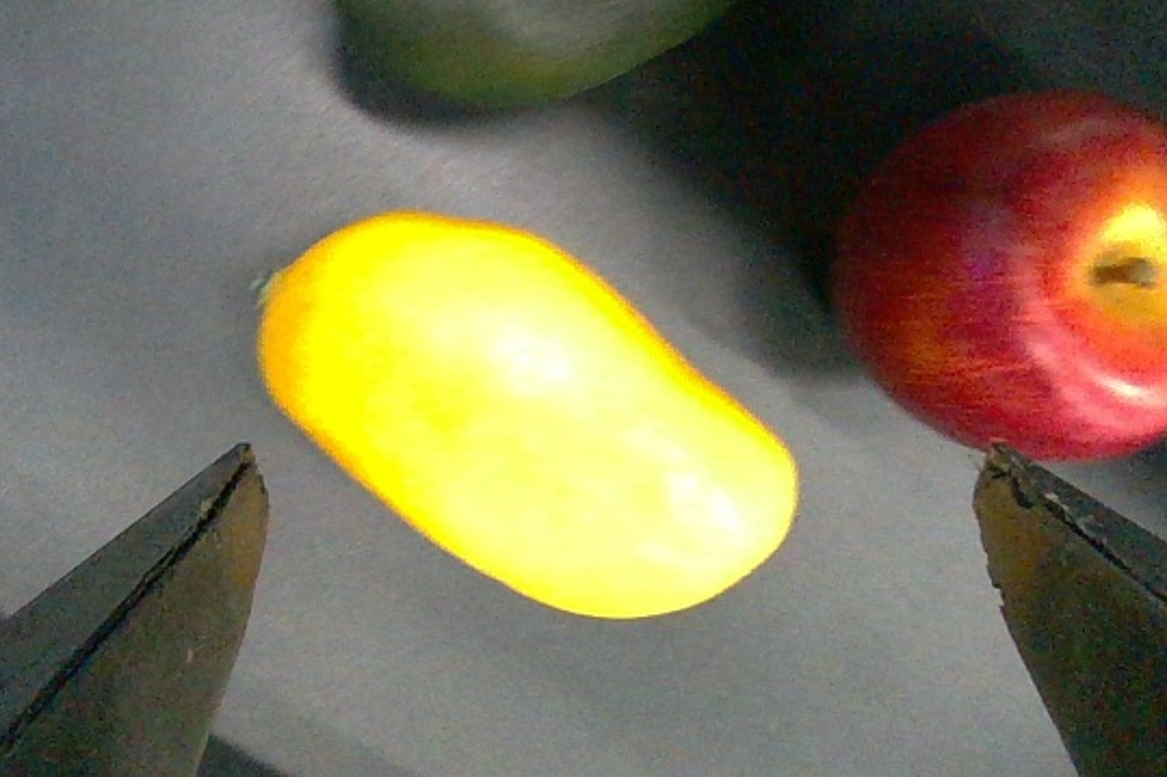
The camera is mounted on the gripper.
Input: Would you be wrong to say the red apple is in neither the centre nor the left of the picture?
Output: no
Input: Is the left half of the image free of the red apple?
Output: yes
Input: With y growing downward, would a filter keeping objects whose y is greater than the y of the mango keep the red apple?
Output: no
